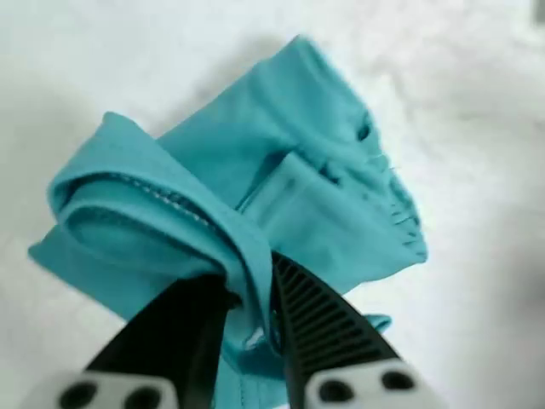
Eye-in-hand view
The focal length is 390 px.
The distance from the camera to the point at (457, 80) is 174 millimetres.
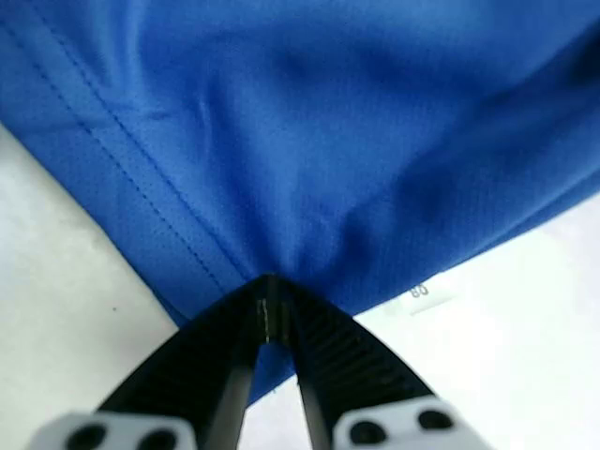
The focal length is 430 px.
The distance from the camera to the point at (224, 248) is 122 millimetres.
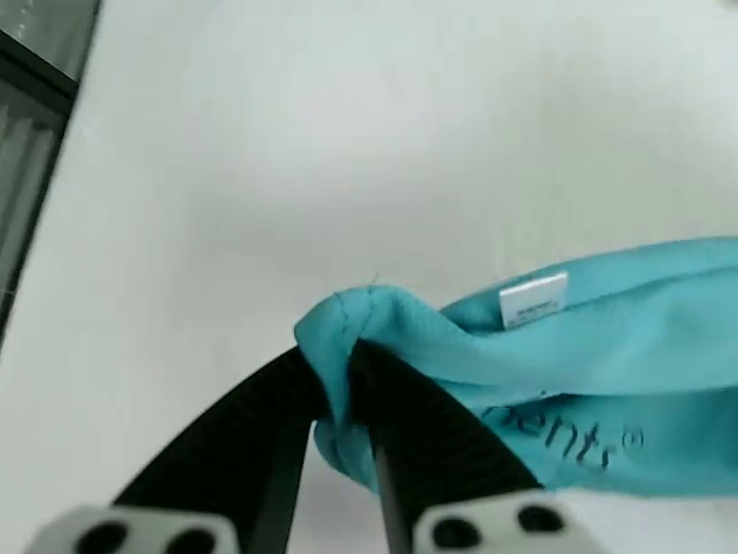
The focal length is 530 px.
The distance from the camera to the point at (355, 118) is 368 millimetres.
